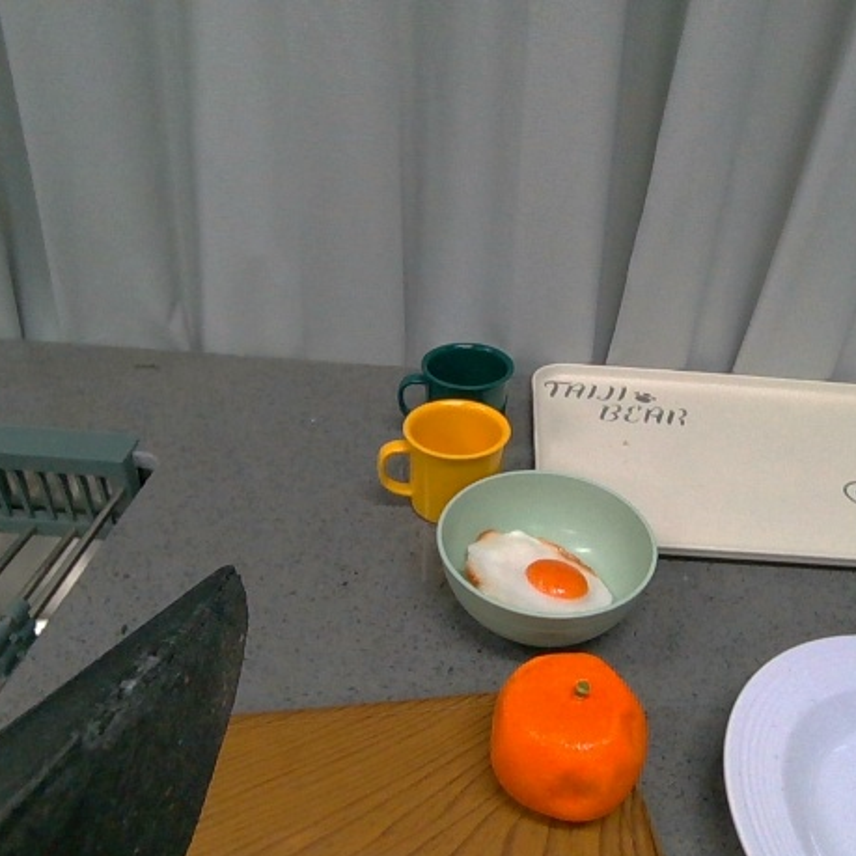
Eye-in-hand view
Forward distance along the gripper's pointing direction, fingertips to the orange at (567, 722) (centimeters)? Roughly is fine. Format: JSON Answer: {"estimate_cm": 15}
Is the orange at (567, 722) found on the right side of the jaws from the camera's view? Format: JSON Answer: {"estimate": true}
